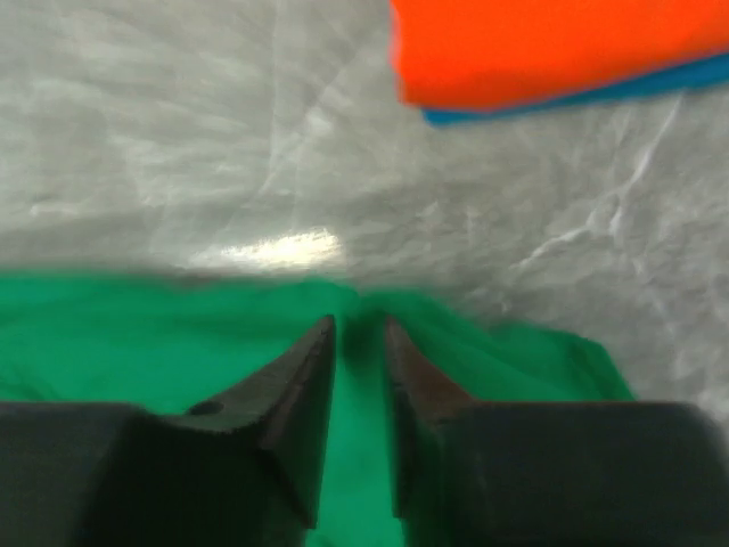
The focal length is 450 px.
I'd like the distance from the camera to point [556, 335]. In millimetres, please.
307
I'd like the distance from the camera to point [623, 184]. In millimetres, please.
302
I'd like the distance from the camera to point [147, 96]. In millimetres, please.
357
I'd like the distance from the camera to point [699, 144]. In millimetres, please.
294
